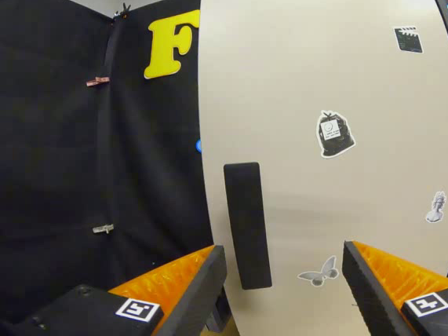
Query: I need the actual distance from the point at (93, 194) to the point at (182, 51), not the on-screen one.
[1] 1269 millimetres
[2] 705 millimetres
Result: 2
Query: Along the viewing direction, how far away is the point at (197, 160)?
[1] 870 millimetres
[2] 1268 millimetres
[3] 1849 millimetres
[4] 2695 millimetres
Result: 1
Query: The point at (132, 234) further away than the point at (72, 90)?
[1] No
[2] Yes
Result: 2
